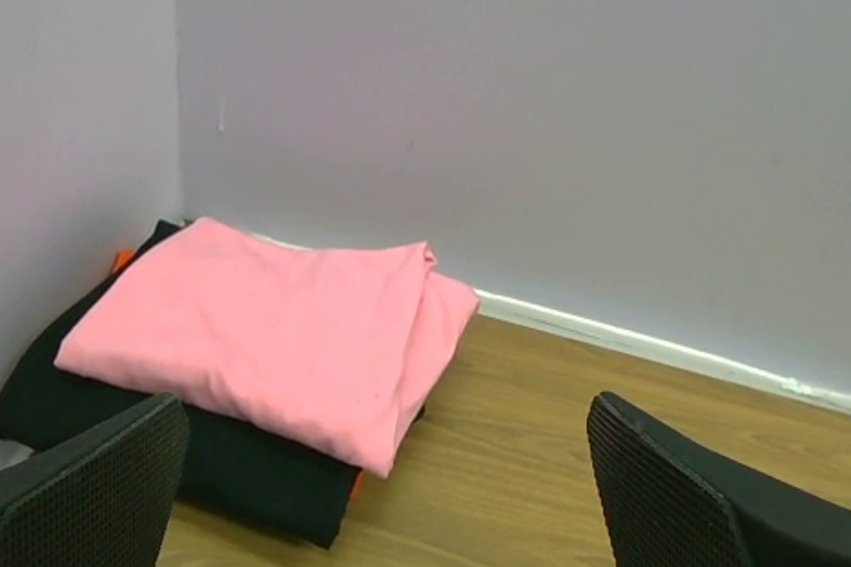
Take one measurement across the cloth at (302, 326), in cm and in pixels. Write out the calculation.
Real size ~ 23.1 cm
Edge pixels: (130, 268), (441, 373)
Size in the image = sqrt((441 - 130)**2 + (373 - 268)**2) = 328 px
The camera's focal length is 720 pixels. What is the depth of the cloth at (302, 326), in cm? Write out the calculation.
Distance = focal length * real size / size in the image = 720 * 23.1 / 328 = 50.7 cm
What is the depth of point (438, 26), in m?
0.558
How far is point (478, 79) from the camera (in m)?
0.577
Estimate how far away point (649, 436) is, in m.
0.117
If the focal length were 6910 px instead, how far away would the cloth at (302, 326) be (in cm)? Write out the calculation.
Distance = focal length * real size / size in the image = 6910 * 23.1 / 328 = 486.6 cm
